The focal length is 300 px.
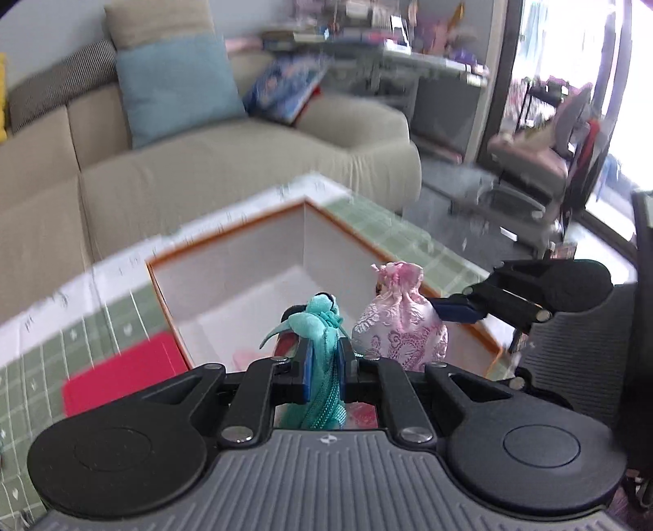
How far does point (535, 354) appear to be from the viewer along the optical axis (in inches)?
3.99

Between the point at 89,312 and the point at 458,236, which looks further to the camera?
the point at 458,236

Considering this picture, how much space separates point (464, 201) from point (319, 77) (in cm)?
82.6

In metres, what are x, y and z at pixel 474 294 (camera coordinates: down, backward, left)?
(0.012, -0.160, -0.083)

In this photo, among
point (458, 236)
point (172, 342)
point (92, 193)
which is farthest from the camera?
point (458, 236)

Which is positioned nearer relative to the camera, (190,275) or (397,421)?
(397,421)

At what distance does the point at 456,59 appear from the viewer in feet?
4.276

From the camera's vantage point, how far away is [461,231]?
1.233 m

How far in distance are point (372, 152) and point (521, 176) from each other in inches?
28.94

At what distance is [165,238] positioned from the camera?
1.586 ft

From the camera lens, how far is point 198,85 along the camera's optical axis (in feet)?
2.719

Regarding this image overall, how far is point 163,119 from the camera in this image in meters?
0.780

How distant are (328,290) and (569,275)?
1.037 ft

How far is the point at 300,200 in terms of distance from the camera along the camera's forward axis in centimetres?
36.7

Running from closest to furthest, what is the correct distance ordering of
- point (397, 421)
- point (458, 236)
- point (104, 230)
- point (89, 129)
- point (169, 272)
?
point (397, 421) → point (169, 272) → point (104, 230) → point (89, 129) → point (458, 236)

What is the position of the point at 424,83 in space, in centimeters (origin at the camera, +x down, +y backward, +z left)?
(-132.6, -175.3, -67.0)

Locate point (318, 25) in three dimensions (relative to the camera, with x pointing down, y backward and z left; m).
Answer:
(-1.181, -1.099, 0.045)

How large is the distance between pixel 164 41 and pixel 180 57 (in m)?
0.124

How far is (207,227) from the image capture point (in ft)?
1.669

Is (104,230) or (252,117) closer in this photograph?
(104,230)

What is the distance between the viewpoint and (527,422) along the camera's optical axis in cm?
5.4

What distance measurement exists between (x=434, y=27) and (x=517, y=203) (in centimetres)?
121.6

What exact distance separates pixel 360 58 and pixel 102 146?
1.073 meters
